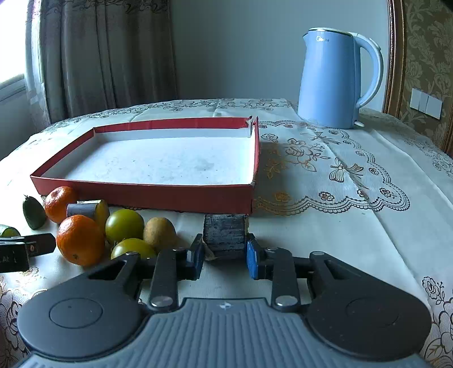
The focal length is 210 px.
Q: Sorting objects by depth in ascending order, with depth measured from the camera, which comes first, the dark grey cut eggplant block @ [225, 236] or the pale blue electric kettle?
A: the dark grey cut eggplant block
Q: For which would a laser rangefinder at the camera measure a shorter light flight time: the dark grey cut eggplant block @ [225, 236] or the pale blue electric kettle?
A: the dark grey cut eggplant block
Q: Cropping slivers off the image's lower edge, which object is lost sooner, the dark grey cut eggplant block @ [225, 236] or the pale blue electric kettle?
A: the dark grey cut eggplant block
Q: If this photo were rotated 180 degrees, which would then sit nearer the top edge, the dark grey cut eggplant block @ [225, 236] or the pale blue electric kettle?
A: the dark grey cut eggplant block
Q: Pick the item nearer the photo's left edge: the dark grey cut eggplant block @ [225, 236] or the pale blue electric kettle?
A: the dark grey cut eggplant block
Q: Looking at a see-through print of this image from behind, is the pale blue electric kettle to the right or left of the dark grey cut eggplant block @ [225, 236]?
A: left
